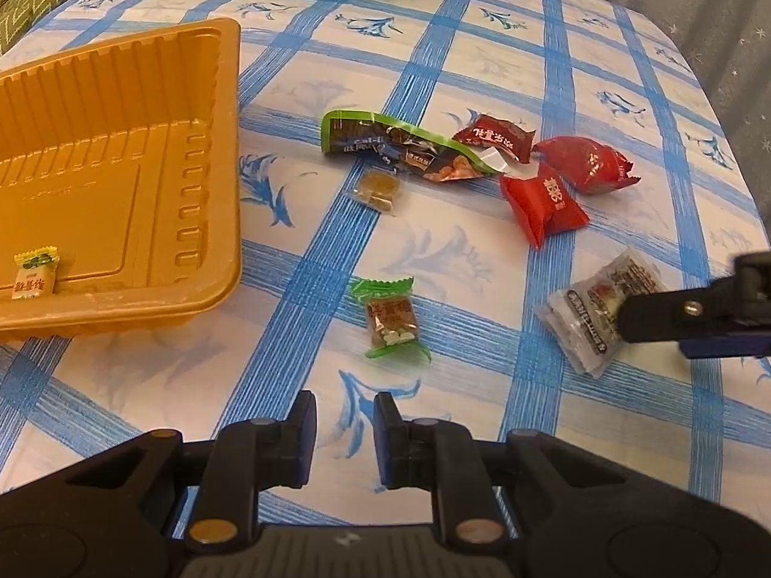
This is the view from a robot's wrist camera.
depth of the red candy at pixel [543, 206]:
228 mm
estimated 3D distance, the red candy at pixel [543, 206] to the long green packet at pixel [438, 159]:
66 mm
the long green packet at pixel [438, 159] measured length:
103 mm
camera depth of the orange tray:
273 mm
